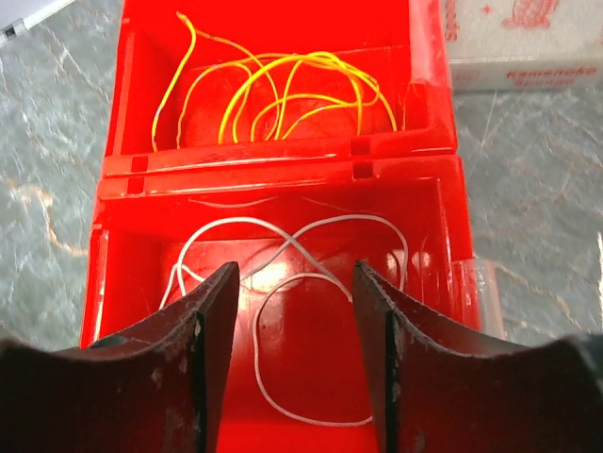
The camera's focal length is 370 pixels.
Question: If a tool sits on the right side of the white packet at x=523, y=42 in the camera's view and pushes it sideways, will the white packet at x=523, y=42 move away from the gripper?
Answer: No

Question: To fix the centring error on the white packet at x=523, y=42, should the camera be rotated right or left?
Answer: Right

